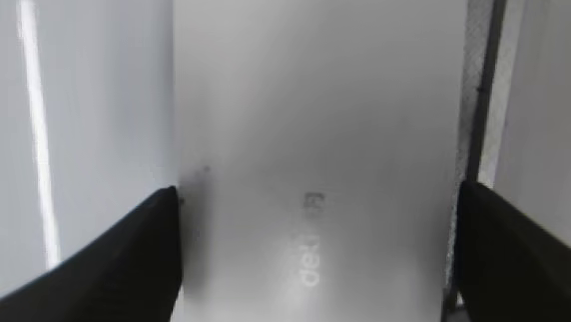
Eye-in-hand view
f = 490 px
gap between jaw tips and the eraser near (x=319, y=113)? Close to 0.028 m.
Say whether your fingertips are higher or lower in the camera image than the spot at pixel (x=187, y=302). The fingertips are higher in the camera image.
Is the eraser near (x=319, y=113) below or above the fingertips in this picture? In the picture, the eraser near (x=319, y=113) is above the fingertips.
